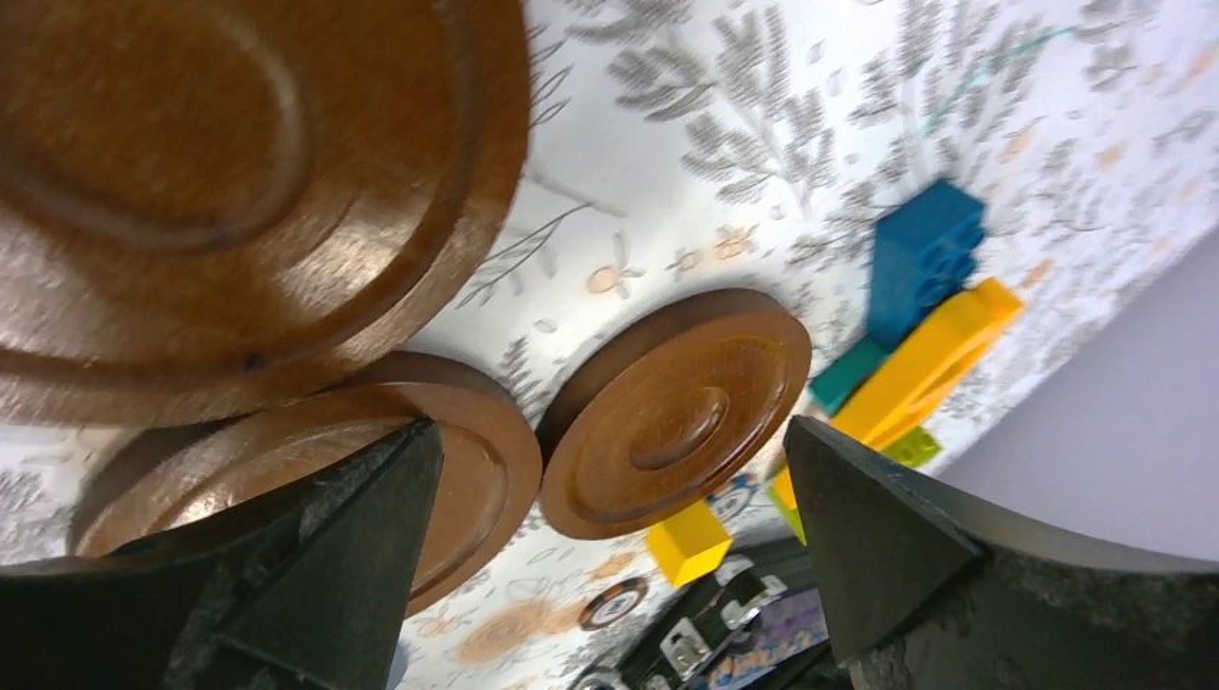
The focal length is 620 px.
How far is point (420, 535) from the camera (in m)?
0.13
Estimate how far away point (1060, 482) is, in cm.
49.3
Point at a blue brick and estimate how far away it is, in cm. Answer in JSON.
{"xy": [929, 236], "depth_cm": 20.2}
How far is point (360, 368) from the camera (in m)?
0.13
